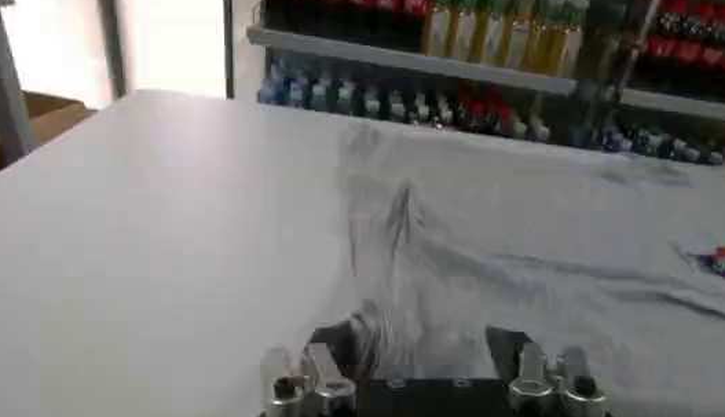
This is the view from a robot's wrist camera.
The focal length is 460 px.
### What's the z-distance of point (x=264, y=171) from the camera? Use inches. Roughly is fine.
15in

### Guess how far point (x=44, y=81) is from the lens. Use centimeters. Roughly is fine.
198cm

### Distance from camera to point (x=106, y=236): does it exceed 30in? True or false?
false

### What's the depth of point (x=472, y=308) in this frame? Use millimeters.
250mm

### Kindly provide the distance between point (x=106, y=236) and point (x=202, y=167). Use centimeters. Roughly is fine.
11cm

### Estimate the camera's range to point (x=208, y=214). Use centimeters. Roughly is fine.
31cm

